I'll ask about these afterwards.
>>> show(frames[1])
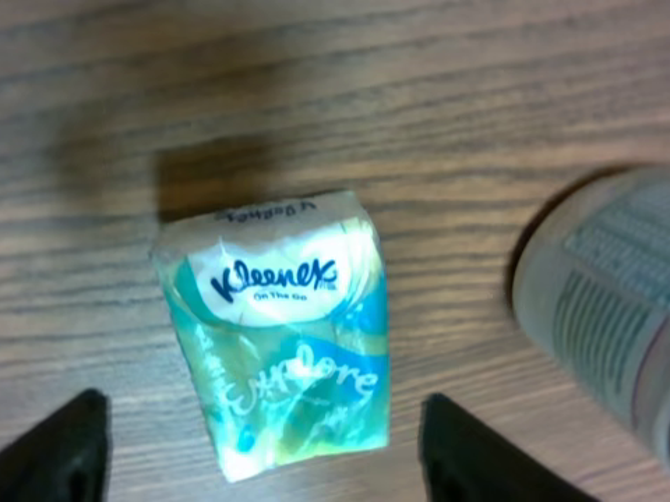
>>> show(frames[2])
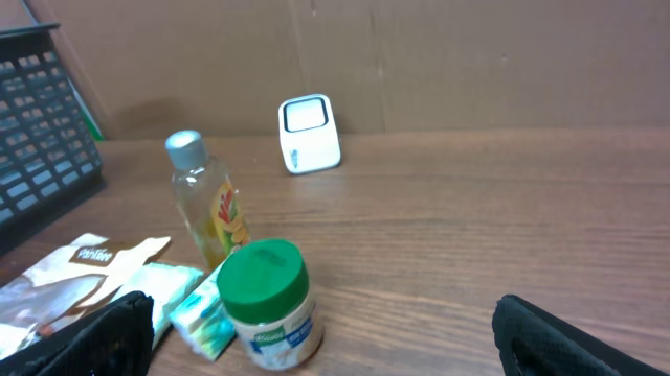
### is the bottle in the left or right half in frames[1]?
right

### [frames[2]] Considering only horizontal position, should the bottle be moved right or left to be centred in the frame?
right

